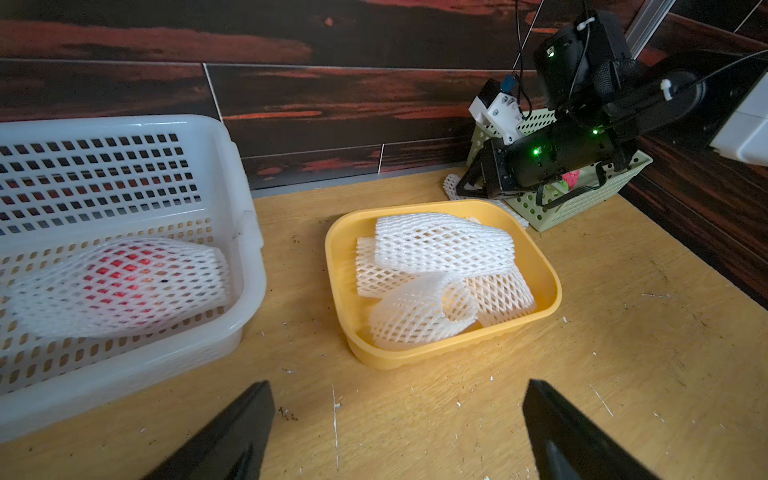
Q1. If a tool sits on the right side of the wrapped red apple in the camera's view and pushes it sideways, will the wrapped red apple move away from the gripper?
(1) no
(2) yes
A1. 2

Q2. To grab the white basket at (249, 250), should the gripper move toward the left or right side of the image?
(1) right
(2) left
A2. 2

